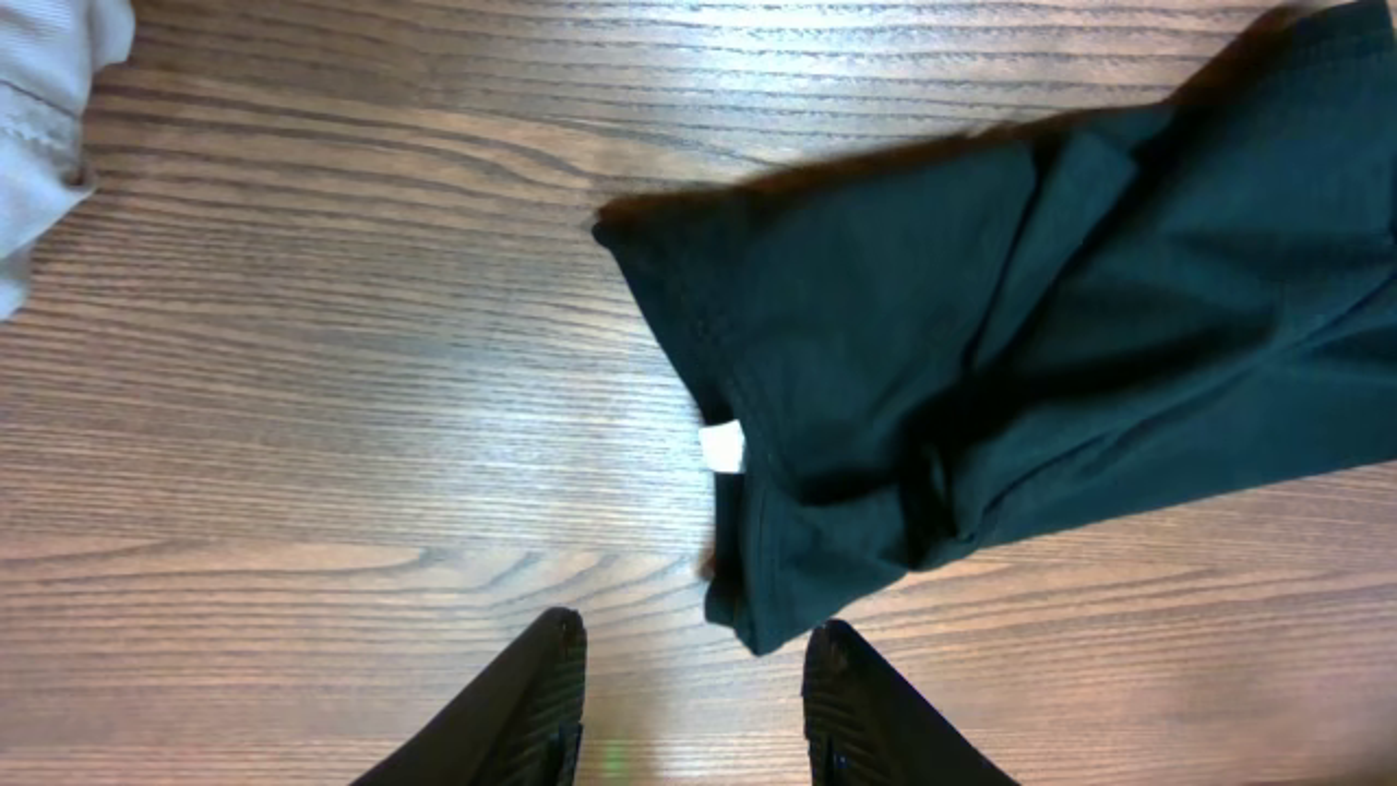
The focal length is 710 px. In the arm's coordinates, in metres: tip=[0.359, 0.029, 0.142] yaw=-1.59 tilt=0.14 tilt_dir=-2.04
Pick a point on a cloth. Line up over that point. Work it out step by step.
Cloth: at (66, 36)
Going straight down, the gripper lands at: (639, 269)
Gap right in the image ≈ -0.102 m
Gap up in the image ≈ 0.069 m
Image right, in the arm's axes = (cos(yaw), sin(yaw)) = (cos(-1.59), sin(-1.59)) = (-0.019, -1.000)
Image up, in the arm's axes = (-sin(yaw), cos(yaw)) = (1.000, -0.019)
Move = gap right × image right + gap up × image up = -0.102 × (-0.019, -1.000) + 0.069 × (1.000, -0.019) = (0.071, 0.101) m
Target = tip + move = (0.359, 0.029) + (0.071, 0.101) = (0.430, 0.130) m
Length of the move = √(0.071² + 0.101²) = 0.123 m
Lined up before moving (within 0.02 m)? 0.123 ≥ 0.02, so no
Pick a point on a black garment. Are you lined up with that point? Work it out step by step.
Black garment: at (1027, 339)
Going straight down, the gripper lands at: (639, 269)
Gap right in the image ≈ 0.140 m
Gap up in the image ≈ -0.032 m
Image right, in the arm's axes = (cos(yaw), sin(yaw)) = (cos(-1.59), sin(-1.59)) = (-0.019, -1.000)
Image up, in the arm's axes = (-sin(yaw), cos(yaw)) = (1.000, -0.019)
Move = gap right × image right + gap up × image up = 0.140 × (-0.019, -1.000) + (-0.032) × (1.000, -0.019) = (-0.035, -0.139) m
Target = tip + move = (0.359, 0.029) + (-0.035, -0.139) = (0.324, -0.110) m
Length of the move = √((-0.035)² + (-0.139)²) = 0.143 m
Lined up (within 0.02 m)? 0.143 ≥ 0.02, so no
